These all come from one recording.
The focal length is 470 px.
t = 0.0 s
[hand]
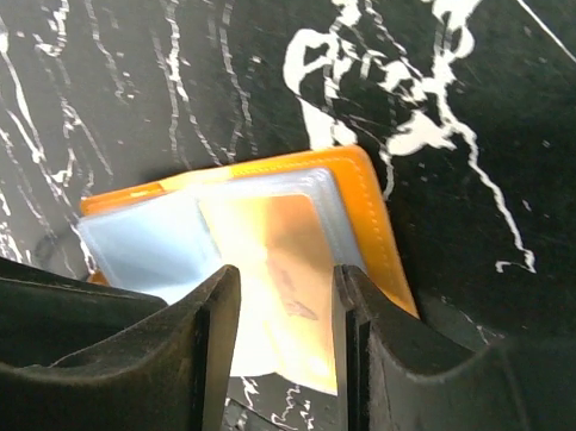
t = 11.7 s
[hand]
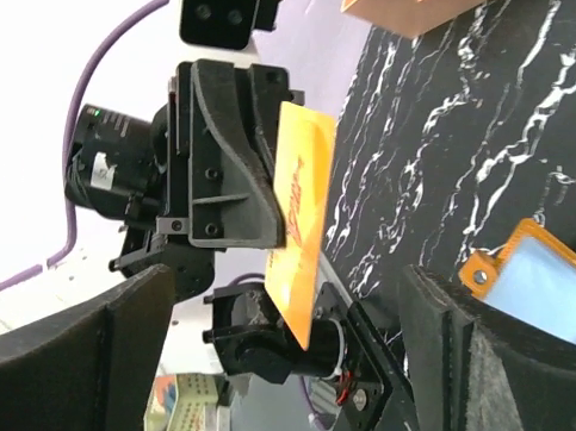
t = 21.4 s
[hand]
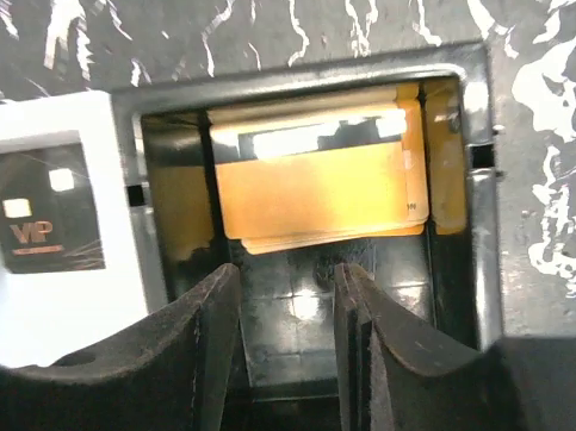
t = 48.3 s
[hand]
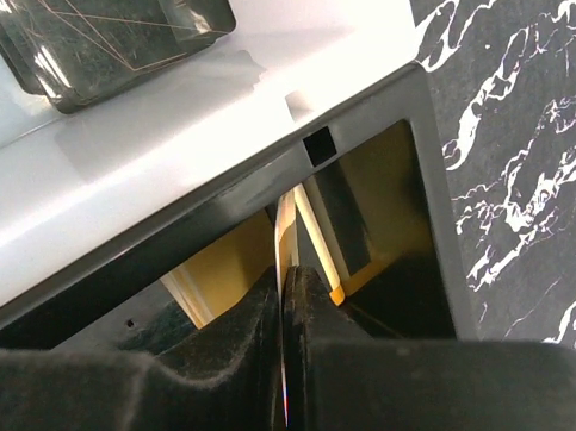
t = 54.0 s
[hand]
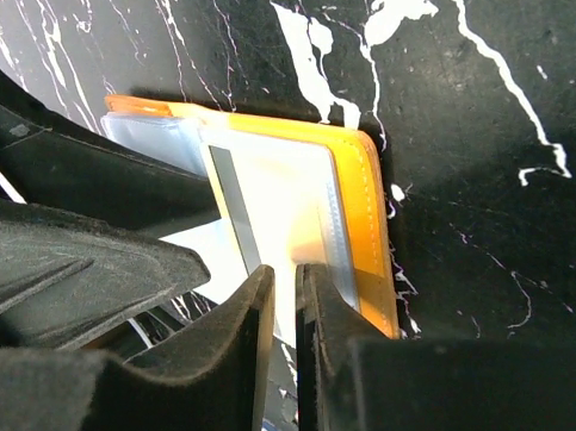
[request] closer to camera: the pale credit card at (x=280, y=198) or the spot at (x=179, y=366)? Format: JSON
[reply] {"estimate": "spot at (x=179, y=366)"}
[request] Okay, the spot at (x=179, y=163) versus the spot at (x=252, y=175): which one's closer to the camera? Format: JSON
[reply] {"estimate": "spot at (x=252, y=175)"}
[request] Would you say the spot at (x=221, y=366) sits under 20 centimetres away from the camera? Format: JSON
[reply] {"estimate": true}
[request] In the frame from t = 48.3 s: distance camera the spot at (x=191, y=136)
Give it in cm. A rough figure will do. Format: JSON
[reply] {"estimate_cm": 9}
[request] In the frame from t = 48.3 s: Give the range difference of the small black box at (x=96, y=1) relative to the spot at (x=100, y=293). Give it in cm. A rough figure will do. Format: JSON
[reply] {"estimate_cm": 5}
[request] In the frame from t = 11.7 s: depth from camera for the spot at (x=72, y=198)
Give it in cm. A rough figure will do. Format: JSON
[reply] {"estimate_cm": 33}
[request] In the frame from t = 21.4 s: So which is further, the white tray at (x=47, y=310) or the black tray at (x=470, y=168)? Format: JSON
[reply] {"estimate": "white tray"}
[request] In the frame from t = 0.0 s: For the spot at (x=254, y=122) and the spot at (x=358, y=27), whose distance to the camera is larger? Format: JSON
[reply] {"estimate": "spot at (x=254, y=122)"}
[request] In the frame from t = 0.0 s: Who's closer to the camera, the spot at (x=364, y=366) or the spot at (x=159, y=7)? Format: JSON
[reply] {"estimate": "spot at (x=364, y=366)"}
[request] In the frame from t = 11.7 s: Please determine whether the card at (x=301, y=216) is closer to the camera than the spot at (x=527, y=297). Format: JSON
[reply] {"estimate": true}
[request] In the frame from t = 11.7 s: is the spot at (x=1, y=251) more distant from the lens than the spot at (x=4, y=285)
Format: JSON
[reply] {"estimate": true}
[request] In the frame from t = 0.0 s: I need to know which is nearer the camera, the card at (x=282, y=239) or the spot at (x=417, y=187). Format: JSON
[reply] {"estimate": "spot at (x=417, y=187)"}
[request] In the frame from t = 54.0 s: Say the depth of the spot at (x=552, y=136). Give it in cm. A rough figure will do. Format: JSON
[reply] {"estimate_cm": 8}
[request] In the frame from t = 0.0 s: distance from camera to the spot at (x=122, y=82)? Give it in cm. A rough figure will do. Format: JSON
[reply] {"estimate_cm": 19}
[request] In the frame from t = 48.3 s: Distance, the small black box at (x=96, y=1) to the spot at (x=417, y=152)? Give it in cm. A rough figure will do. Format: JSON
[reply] {"estimate_cm": 10}
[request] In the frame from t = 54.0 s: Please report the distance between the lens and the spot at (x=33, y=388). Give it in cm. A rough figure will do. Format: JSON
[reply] {"estimate_cm": 3}
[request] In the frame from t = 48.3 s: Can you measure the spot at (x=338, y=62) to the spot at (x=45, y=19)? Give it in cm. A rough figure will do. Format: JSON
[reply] {"estimate_cm": 8}
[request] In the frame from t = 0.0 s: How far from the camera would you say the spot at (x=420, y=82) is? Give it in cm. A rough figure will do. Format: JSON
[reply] {"estimate_cm": 12}
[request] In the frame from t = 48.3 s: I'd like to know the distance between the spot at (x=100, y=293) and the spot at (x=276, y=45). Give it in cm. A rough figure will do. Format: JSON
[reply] {"estimate_cm": 7}
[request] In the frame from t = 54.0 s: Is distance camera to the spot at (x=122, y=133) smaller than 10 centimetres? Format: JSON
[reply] {"estimate": false}
